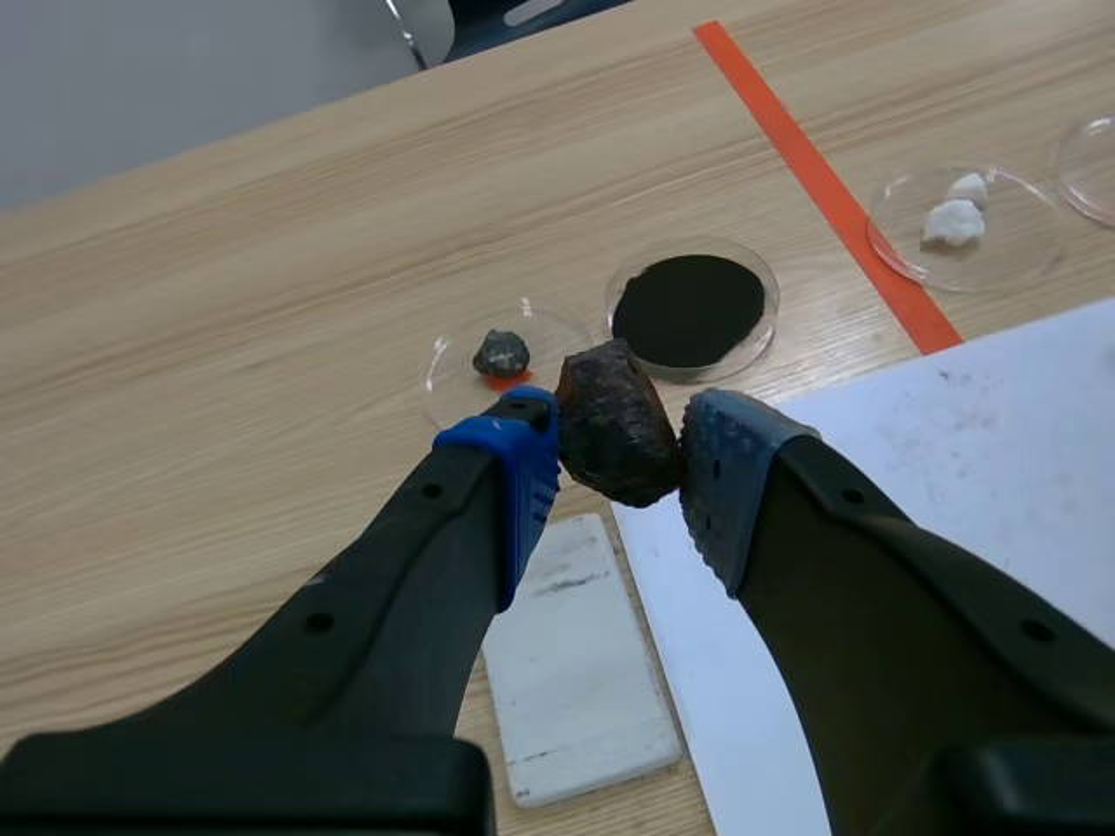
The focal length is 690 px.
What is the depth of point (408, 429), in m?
0.352
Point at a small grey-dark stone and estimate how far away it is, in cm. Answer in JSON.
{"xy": [504, 354], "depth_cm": 34.3}
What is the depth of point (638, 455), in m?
0.138
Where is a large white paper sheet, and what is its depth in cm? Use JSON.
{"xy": [976, 418], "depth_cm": 29.1}
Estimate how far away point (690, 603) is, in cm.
27.5
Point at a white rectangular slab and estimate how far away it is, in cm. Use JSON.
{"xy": [574, 655], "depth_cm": 26.4}
